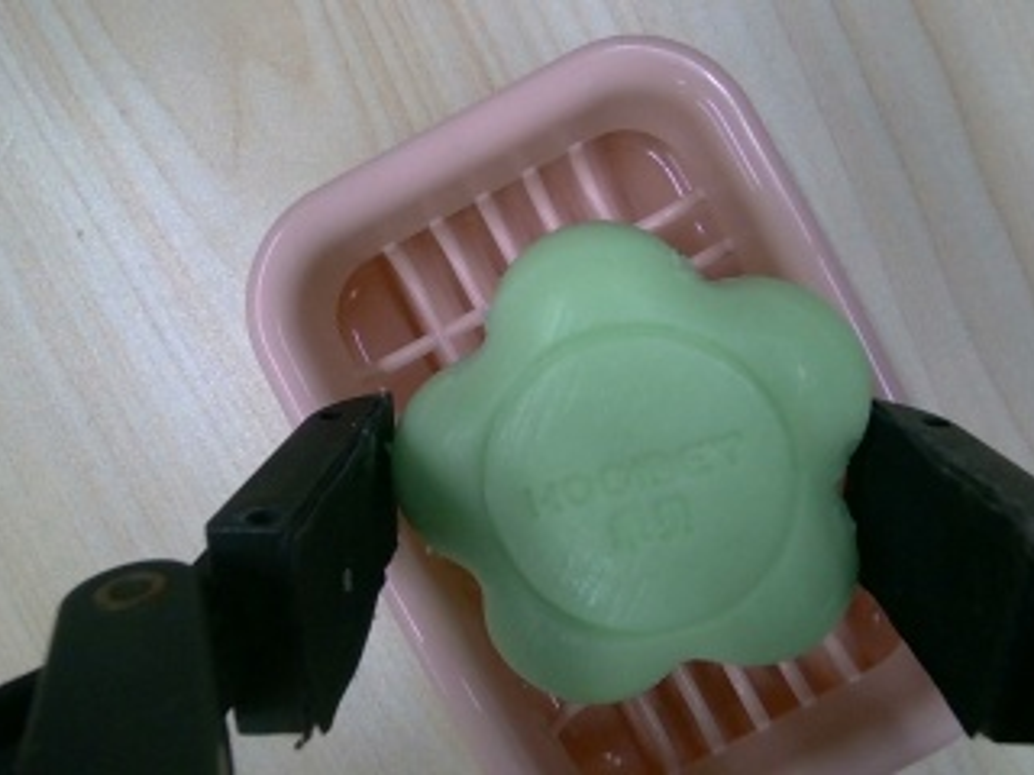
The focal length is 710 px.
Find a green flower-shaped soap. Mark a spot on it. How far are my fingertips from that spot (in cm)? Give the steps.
Where the fingertips would meet: pixel (606, 428), depth ≈ 11.2 cm
Green flower-shaped soap: pixel (628, 463), depth ≈ 8.6 cm
Forward = object depth − fingertip depth = 8.6 − 11.2 = -2.6 cm
Right of the fingertips ≈ 0.1 cm
Down from the fingertips ≈ 0.3 cm
Total distance = √(forward² + right² + down²) = √((-2.6)² + 0.1² + 0.3²) = 2.6 cm
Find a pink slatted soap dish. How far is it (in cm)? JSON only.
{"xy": [350, 243], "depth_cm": 10.9}
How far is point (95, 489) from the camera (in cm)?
14.0
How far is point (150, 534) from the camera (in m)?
0.140
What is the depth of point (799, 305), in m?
0.088
